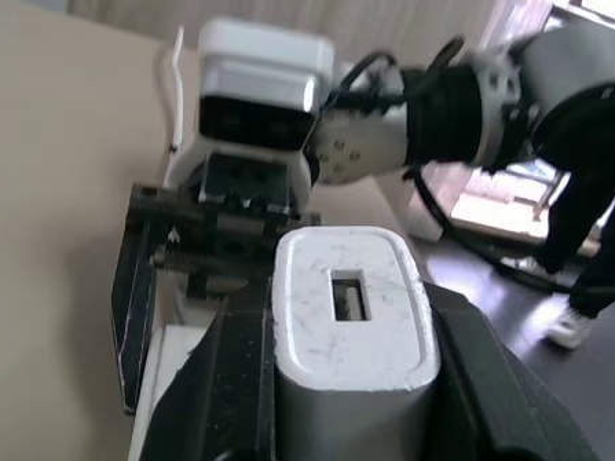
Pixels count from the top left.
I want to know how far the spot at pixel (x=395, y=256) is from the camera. 8.7 centimeters
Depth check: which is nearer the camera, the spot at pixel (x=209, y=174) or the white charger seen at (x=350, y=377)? the white charger seen at (x=350, y=377)
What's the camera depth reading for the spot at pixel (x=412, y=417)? 7.0 centimeters
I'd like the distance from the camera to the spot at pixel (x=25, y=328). 21.6 centimeters
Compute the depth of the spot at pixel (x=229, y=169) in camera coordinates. 21.9 centimeters
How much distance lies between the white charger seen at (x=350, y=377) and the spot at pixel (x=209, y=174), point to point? 15.8 centimeters
